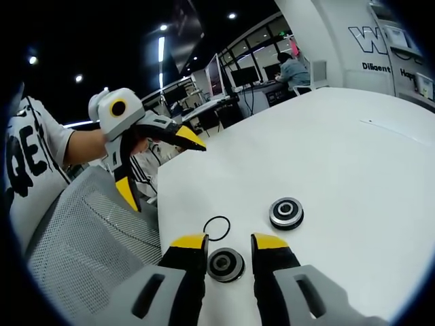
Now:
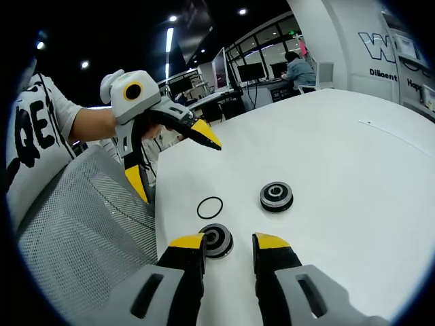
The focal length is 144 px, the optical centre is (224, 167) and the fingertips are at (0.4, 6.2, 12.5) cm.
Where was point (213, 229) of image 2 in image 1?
[223, 255]
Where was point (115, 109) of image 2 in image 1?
[103, 126]
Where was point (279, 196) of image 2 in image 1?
[289, 214]
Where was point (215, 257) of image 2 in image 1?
[228, 281]
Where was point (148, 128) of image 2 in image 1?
[136, 142]
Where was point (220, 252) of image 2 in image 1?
[232, 277]
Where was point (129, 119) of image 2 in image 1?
[117, 135]
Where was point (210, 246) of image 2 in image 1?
[222, 272]
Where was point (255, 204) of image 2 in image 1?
[264, 221]
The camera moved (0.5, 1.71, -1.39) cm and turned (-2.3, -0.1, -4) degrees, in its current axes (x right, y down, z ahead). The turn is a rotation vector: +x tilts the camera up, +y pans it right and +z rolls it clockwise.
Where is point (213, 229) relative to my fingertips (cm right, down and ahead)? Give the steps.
Match in image 1: (223, 255)
Lens distortion: too large to triangulate
Depth ≈ 15.3 cm
Right of the camera ≈ -1.3 cm
Down from the camera ≈ 7.2 cm
Offset = (right, down, depth) - fingertips = (-1.3, 7.2, 15.3) - (0.4, 6.2, 12.5) = (-1.7, 1.0, 2.8) cm
Would the fingertips close on that exact spot? no
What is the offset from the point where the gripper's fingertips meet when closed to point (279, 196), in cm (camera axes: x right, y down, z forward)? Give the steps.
Match in image 1: (289, 214)
Lens distortion: too large to triangulate
Depth ≈ 16.3 cm
Right of the camera ≈ 6.6 cm
Down from the camera ≈ 3.6 cm
Offset = (right, down, depth) - fingertips = (6.6, 3.6, 16.3) - (0.4, 6.2, 12.5) = (6.2, -2.6, 3.8) cm
Would the fingertips close on that exact spot? no
